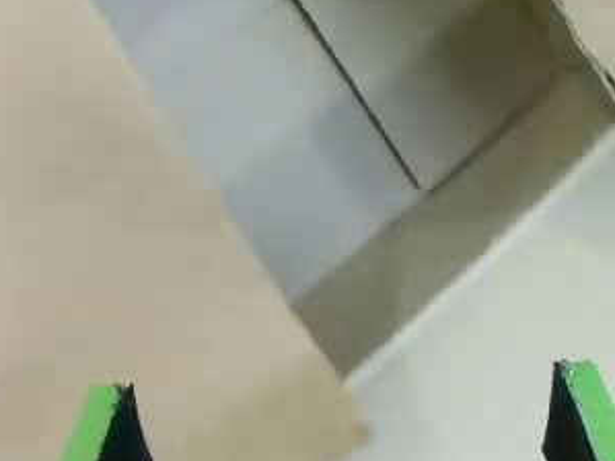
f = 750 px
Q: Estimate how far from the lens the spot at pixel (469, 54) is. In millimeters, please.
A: The depth of the spot at pixel (469, 54) is 399 millimeters.
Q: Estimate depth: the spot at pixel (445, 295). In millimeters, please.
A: Looking through the camera, the spot at pixel (445, 295) is about 281 millimeters away.
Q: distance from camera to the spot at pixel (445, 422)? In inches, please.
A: The z-distance from the camera to the spot at pixel (445, 422) is 10.8 inches.
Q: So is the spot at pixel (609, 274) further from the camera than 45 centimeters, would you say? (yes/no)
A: No.
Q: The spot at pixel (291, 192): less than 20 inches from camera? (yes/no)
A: Yes.
